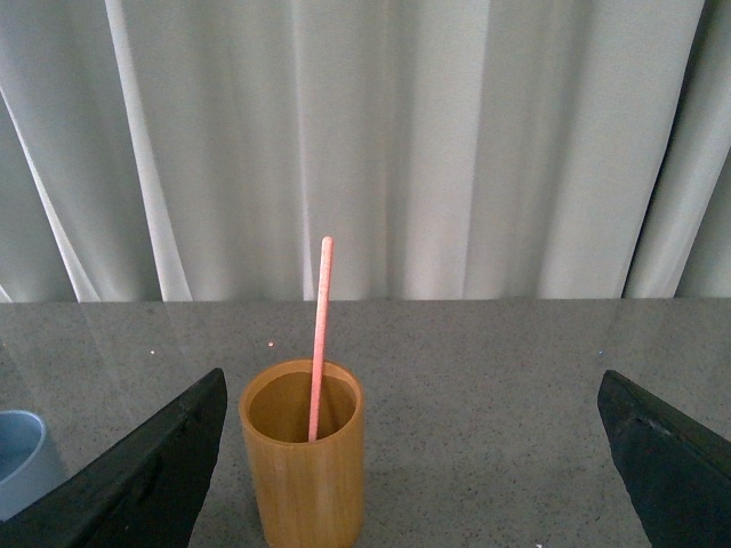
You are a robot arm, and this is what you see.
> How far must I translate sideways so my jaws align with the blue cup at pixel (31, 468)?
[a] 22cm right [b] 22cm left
[b] 22cm left
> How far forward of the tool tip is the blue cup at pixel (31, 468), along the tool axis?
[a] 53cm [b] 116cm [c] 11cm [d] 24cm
[c] 11cm
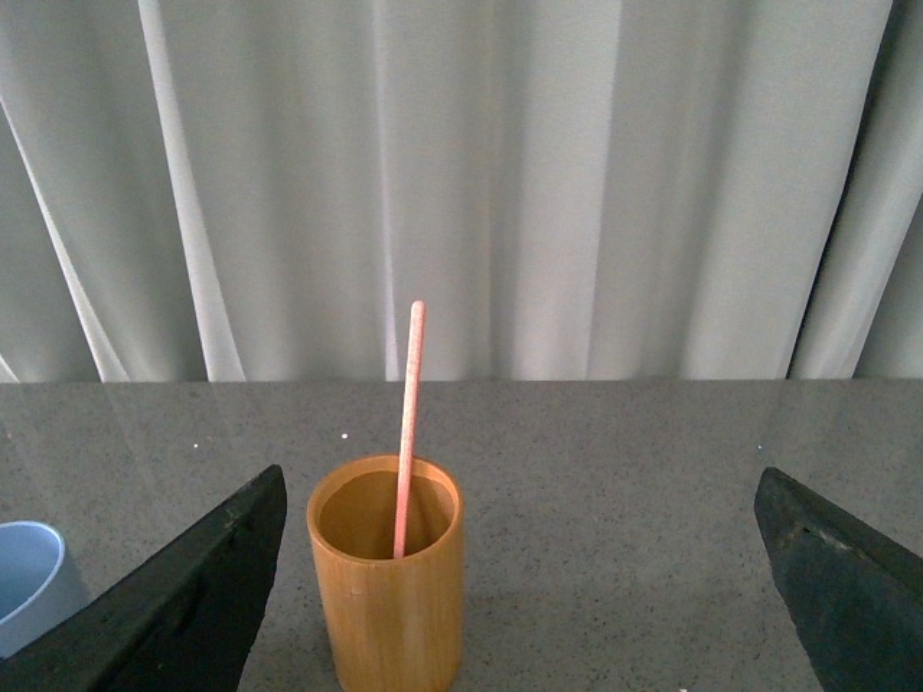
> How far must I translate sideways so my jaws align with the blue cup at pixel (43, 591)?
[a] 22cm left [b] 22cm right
[a] 22cm left
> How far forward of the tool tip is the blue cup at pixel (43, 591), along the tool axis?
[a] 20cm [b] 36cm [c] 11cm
[c] 11cm
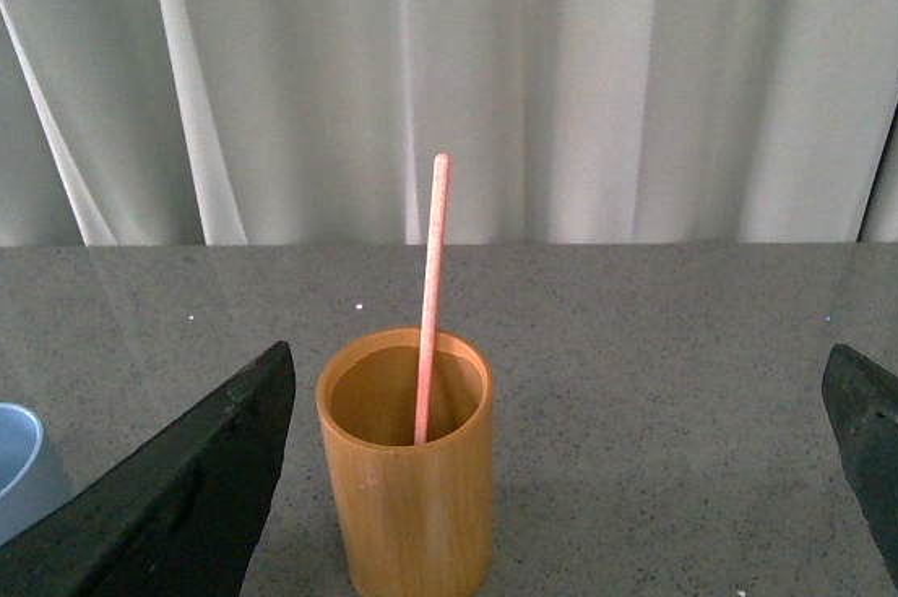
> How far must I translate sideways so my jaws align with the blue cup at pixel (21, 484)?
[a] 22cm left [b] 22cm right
[a] 22cm left
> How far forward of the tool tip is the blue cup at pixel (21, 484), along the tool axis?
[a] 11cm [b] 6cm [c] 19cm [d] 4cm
[a] 11cm
